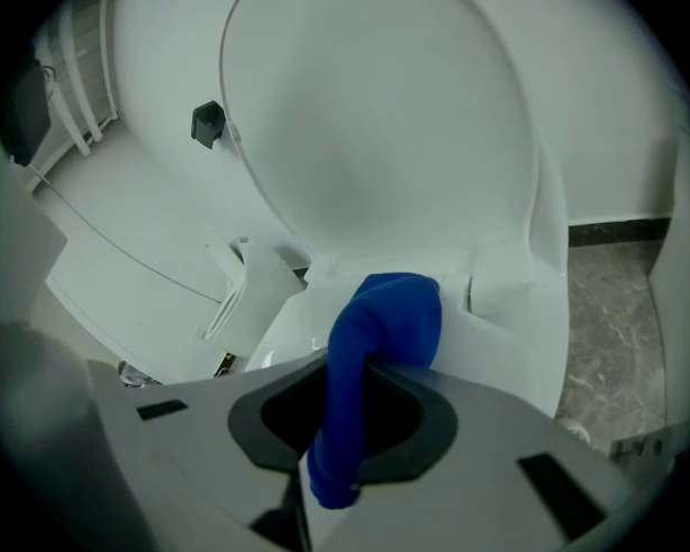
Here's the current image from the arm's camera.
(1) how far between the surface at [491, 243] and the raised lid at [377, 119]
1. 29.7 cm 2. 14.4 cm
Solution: 2. 14.4 cm
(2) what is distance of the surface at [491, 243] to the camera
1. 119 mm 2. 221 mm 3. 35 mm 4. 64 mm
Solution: 1. 119 mm
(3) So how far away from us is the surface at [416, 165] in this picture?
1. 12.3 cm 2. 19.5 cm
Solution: 1. 12.3 cm
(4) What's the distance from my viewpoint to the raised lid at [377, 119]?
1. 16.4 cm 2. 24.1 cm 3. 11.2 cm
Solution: 3. 11.2 cm
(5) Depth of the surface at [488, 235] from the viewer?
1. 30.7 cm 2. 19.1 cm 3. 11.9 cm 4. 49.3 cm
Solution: 3. 11.9 cm
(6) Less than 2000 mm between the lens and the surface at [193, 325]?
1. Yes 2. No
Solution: 1. Yes
